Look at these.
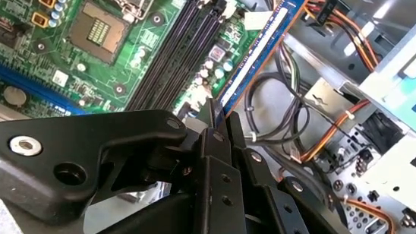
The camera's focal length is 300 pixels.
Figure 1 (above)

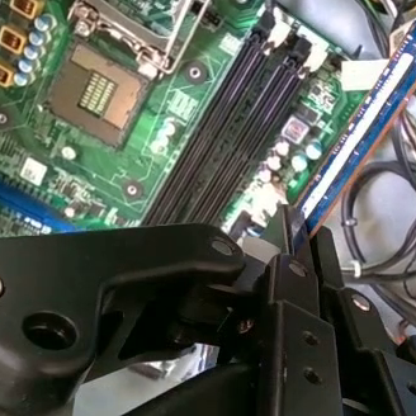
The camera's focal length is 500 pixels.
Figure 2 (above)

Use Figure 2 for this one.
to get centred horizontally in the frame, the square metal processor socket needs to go right.
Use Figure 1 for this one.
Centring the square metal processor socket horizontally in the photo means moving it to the right.
